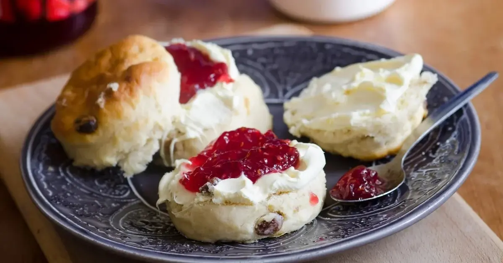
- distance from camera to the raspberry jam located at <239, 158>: 26.9 cm.
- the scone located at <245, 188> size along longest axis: 6.1 cm.
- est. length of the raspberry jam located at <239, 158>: 4.3 cm.
